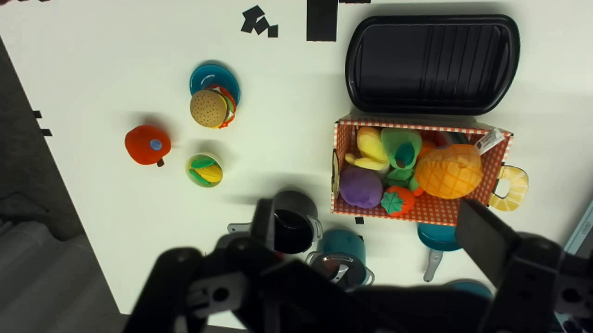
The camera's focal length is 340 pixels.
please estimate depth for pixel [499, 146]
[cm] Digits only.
51.7
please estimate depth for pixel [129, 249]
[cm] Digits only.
91.4
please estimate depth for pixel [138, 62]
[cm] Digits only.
63.6
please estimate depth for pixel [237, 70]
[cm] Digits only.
61.1
